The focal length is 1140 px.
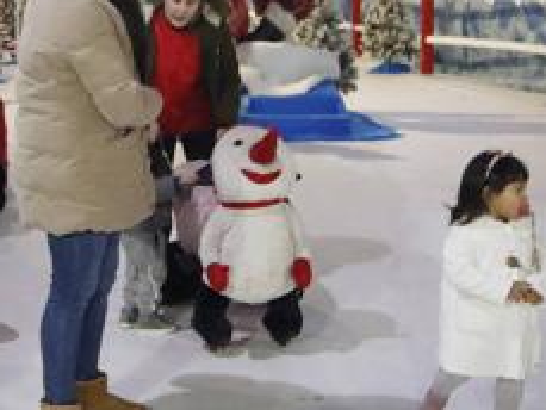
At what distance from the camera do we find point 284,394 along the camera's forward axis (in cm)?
335

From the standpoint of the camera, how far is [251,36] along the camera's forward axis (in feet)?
24.5

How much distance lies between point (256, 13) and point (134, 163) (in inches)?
188

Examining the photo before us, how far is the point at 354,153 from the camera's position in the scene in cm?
722

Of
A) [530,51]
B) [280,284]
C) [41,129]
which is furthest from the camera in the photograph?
[530,51]

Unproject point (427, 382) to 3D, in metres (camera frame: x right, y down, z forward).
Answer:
(0.45, 0.52, 3.48)

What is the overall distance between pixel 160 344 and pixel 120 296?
55 centimetres

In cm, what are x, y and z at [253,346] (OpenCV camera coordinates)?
(-7, 46, 374)

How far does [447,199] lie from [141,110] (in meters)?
3.57

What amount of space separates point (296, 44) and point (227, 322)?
4.64 meters

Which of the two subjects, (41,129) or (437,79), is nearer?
(41,129)

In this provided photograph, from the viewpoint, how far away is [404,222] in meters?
5.44

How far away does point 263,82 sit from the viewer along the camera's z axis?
7612mm

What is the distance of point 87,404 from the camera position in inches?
122

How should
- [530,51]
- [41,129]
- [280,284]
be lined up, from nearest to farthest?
1. [41,129]
2. [280,284]
3. [530,51]

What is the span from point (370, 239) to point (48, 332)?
2.49 metres

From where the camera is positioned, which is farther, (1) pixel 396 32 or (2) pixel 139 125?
(1) pixel 396 32

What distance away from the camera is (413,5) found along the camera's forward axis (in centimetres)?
1272

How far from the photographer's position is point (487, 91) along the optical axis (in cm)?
1057

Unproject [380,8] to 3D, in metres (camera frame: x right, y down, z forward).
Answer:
(1.13, -2.08, 12.06)

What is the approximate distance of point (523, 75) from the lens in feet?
36.0
